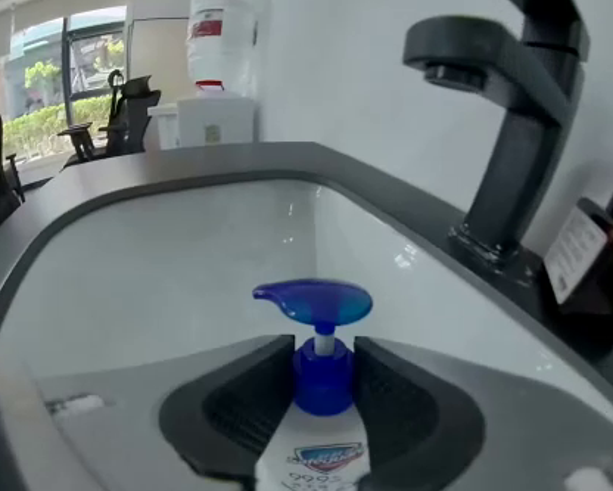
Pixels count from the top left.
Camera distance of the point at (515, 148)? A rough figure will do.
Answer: 10 cm.
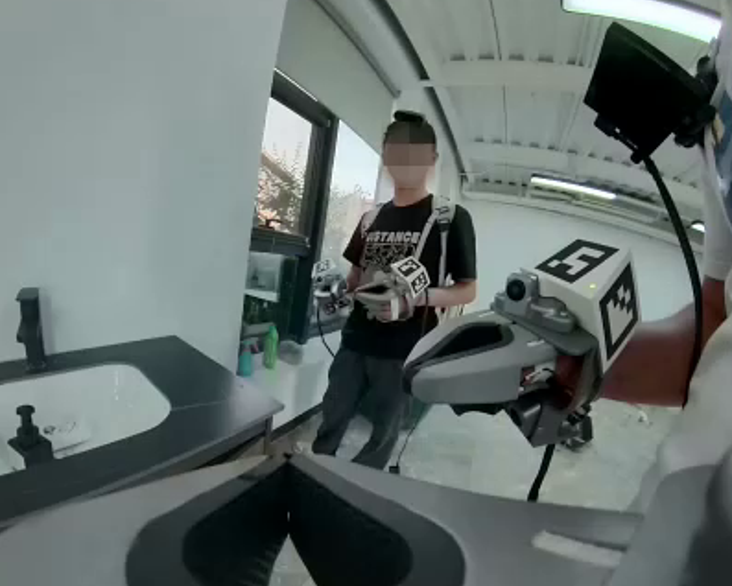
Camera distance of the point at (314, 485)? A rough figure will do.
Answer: 8 cm.
